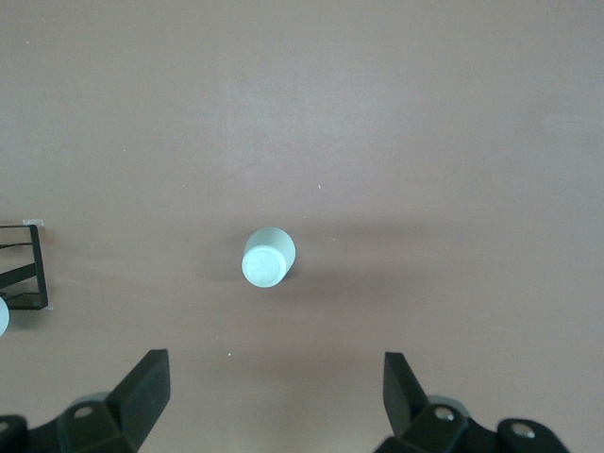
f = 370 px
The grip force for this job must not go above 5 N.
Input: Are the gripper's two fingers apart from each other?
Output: Yes, they are apart.
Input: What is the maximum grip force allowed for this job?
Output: 5 N
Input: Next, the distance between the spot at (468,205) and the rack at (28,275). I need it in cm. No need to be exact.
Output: 65
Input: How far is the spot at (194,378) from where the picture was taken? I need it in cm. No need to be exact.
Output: 58
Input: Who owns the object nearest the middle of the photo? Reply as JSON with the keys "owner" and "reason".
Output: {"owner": null, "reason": "The photo can't show who owns it."}
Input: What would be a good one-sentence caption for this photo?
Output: A pale aqua cup sits on a plain greyish surface, with a black frame at the left edge and two black gripper fingers at the bottom.
